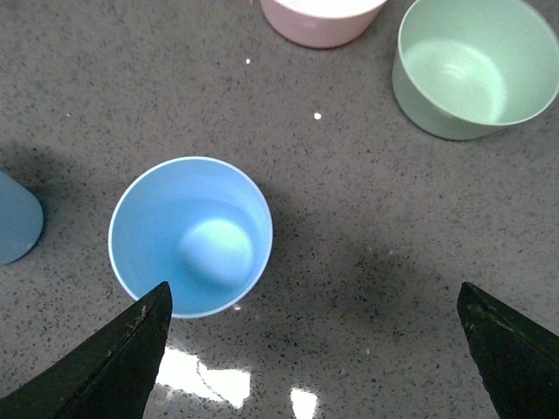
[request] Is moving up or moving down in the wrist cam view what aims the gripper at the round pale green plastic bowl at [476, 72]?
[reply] up
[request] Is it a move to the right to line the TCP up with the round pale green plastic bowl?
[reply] Yes
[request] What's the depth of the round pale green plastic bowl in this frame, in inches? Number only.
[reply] 11.3
